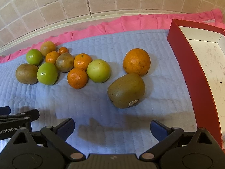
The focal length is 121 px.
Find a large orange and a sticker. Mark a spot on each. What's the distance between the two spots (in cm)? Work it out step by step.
Large orange: pixel (136, 62), depth: about 20.7 cm
Sticker: pixel (133, 102), depth: about 19.6 cm
Offset across the image: about 7.0 cm
Depth offset = 20.7 - 19.6 = 1.1 cm
Straight-line distance = sqrt(offset across the image^2 + depth offset^2) = sqrt(7.0^2 + 1.1^2) = 7.1 cm
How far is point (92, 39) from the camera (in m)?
0.29
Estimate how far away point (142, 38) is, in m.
0.28
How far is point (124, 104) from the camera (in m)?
0.19
